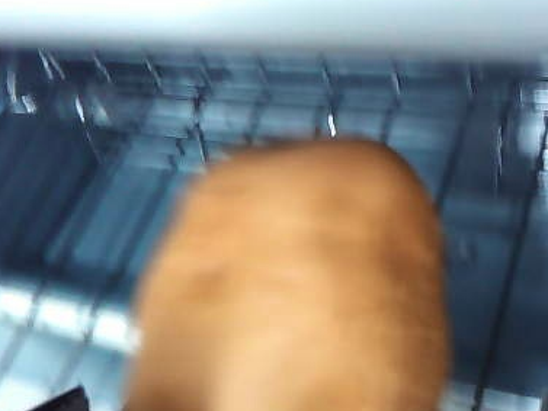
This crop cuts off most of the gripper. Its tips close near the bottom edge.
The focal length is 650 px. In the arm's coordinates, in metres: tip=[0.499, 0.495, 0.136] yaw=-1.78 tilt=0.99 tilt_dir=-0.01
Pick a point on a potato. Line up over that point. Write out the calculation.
Potato: pixel (287, 353)
Spot straight below the gripper: (326, 404)
Gap right in the picture ≈ 0.005 m (measured in the arm's xy plane; from this camera angle, the point appears left of the landing spot)
Gap up in the picture ≈ -0.007 m (measured in the arm's xy plane; from this camera angle, the point appears above the landing spot)
Picture right, in the arm's axes = (cos(yaw), sin(yaw)) = (cos(-1.78), sin(-1.78)) = (-0.208, -0.978)
Picture up, in the arm's axes = (-sin(yaw), cos(yaw)) = (0.978, -0.208)
Move = gap right · picture right + gap up · picture up = 0.005 · (-0.208, -0.978) + (-0.007) · (0.978, -0.208) = (-0.008, -0.003) m
Target = tip + move = (0.499, 0.495) + (-0.008, -0.003) = (0.491, 0.492) m
Length of the move = √((-0.008)² + (-0.003)²) = 0.009 m
Lined up before moving (within 0.02 m)? 0.009 < 0.02, so yes
